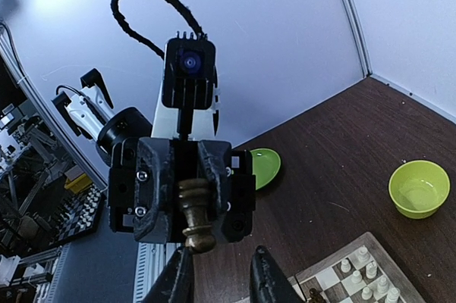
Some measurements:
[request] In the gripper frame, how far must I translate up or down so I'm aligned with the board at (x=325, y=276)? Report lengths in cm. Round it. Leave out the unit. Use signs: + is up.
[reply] -27
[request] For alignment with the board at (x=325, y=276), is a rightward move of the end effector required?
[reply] Yes.
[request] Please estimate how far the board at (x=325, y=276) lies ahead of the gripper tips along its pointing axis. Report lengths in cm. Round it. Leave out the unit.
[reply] 14
